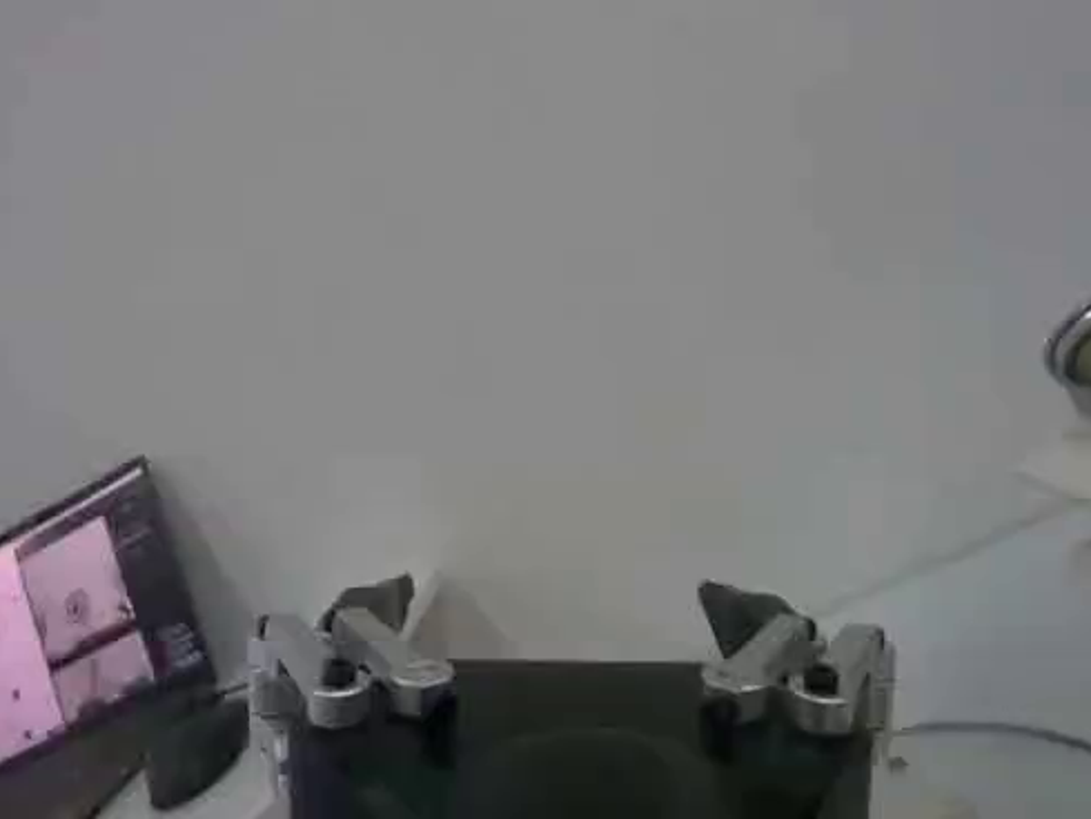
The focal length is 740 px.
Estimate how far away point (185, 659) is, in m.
0.770
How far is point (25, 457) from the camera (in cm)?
85.1
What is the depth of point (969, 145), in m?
0.600
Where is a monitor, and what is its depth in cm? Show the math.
Position in the image: (61, 635)
Endpoints: (11, 531), (96, 721)
Size in pixels = sqrt((96 - 11)^2 + (721 - 531)^2) = 208 px
Actual size: about 24.3 cm
Distance = focal length * actual size / size in pixels = 740 * 24.3 / 208 = 86.5 cm
